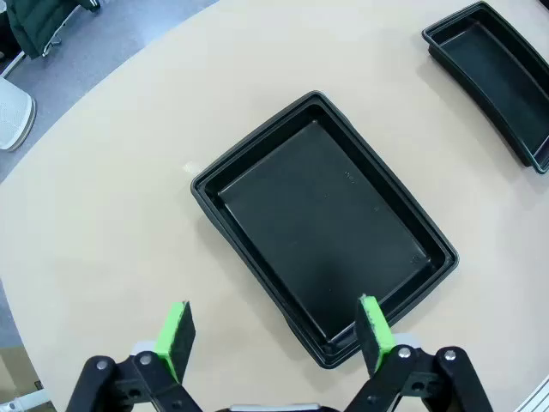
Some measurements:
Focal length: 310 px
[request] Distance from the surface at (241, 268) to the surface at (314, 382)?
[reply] 0.121 metres.
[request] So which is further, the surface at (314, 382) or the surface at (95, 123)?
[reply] The surface at (95, 123).
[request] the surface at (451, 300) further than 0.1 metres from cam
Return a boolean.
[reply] True
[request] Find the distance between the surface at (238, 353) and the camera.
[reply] 0.252 metres.
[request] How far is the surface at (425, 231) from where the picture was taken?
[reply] 0.230 metres.
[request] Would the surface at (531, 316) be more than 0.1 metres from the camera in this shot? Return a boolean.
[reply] True
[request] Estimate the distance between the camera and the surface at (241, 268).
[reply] 0.266 metres.
